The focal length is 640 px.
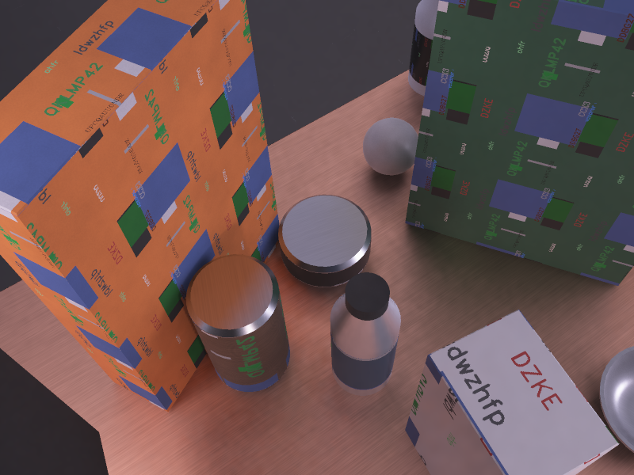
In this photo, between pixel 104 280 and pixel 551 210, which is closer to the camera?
pixel 104 280

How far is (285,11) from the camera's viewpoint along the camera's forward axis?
207.1cm

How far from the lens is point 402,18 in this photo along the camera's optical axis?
2.03m

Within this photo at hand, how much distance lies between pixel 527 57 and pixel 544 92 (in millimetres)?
31

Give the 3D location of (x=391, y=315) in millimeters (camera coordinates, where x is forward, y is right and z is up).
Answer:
(443, 52, -54)

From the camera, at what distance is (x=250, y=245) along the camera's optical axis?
21.51 inches

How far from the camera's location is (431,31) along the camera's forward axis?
24.93 inches

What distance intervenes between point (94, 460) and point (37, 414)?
0.09m

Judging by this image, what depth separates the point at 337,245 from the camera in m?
0.57

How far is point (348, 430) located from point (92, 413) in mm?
212

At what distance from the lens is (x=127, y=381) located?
50.1 centimetres

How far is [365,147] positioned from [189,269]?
0.24 meters

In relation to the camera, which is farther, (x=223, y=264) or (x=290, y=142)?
(x=290, y=142)

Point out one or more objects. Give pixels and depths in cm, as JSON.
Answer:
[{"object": "bottle", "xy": [364, 335], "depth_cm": 43.8}, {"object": "ball", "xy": [390, 146], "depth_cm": 60.5}, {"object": "can", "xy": [240, 321], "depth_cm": 43.4}]

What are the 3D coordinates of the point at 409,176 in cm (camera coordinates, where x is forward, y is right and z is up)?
(64.8, 9.4, 6.2)

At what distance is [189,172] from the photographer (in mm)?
404

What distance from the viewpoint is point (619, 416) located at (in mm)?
507

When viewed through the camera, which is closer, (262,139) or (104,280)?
(104,280)
